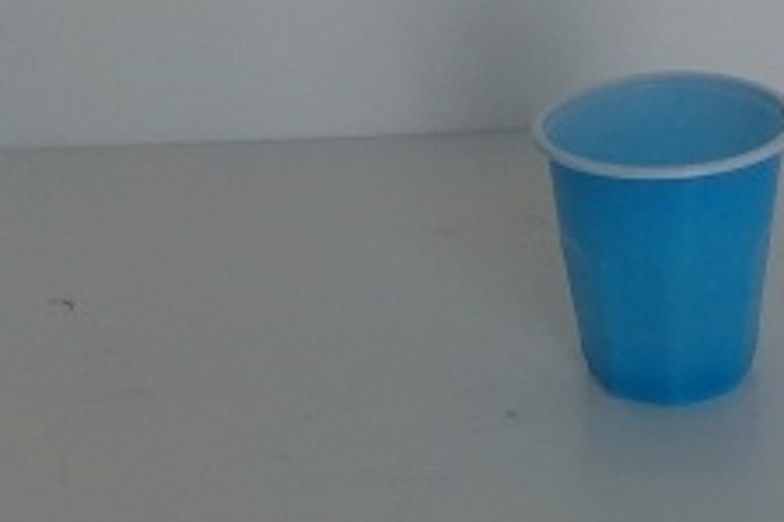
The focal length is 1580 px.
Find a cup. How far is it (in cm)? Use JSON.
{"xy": [666, 232], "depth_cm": 40.6}
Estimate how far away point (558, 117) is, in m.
0.437
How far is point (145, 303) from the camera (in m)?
0.524
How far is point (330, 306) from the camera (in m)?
0.516
